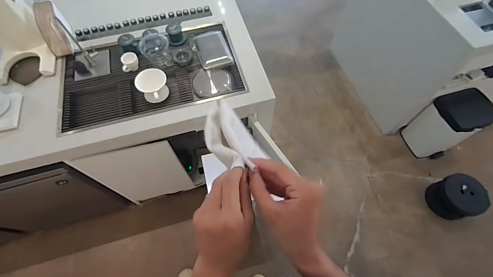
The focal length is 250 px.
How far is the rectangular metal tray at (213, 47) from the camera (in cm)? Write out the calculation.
Opposite edges: (207, 32), (218, 67)
Actual span ≈ 16.8 cm
Span in the image = √((218 - 207)² + (67 - 32)²) = 37 px
Depth = focal length · actual span / span in the image = 250 · 16.8 / 37 = 113.5 cm
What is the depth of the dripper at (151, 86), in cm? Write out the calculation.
Opposite edges: (135, 87), (167, 87)
Actual span ≈ 13.2 cm
Span in the image = 167 - 135 = 32 px
Depth = focal length · actual span / span in the image = 250 · 13.2 / 32 = 103.1 cm
